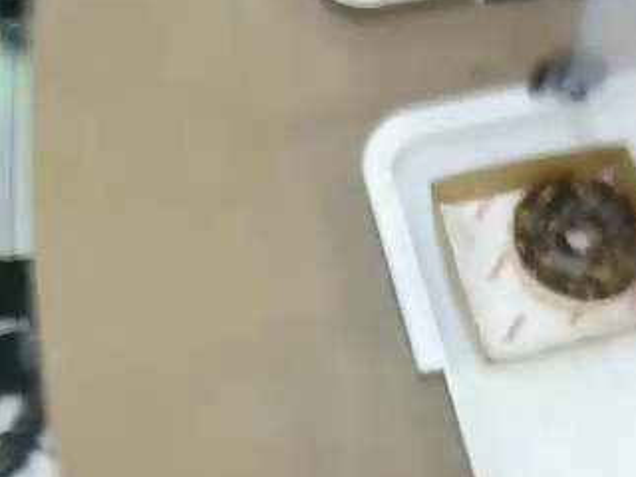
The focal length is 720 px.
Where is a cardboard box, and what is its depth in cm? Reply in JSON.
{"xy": [519, 320], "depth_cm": 46.2}
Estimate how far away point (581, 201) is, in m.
0.458
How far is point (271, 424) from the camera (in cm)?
45.4
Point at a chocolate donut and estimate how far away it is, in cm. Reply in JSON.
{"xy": [581, 239], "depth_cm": 45.1}
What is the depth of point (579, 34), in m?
0.401
